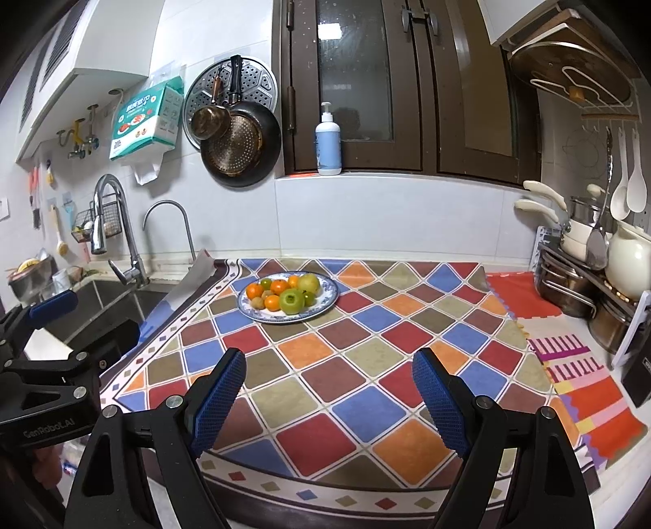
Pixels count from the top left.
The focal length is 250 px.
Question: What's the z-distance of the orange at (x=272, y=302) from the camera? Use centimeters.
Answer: 48.1 centimeters

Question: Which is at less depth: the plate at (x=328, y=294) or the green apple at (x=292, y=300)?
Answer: the green apple

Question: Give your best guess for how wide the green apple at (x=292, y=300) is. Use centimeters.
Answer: 4.7 centimeters

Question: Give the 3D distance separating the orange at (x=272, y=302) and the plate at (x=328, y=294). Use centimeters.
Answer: 12.1 centimeters

